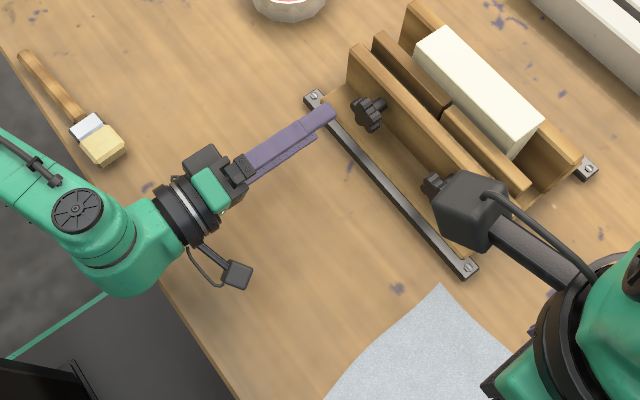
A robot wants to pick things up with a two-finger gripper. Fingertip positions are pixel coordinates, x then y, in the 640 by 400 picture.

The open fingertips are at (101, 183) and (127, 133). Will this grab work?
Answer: No

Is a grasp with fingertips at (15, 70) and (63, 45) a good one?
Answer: No

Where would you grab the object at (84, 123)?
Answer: [[54, 115], [82, 97]]

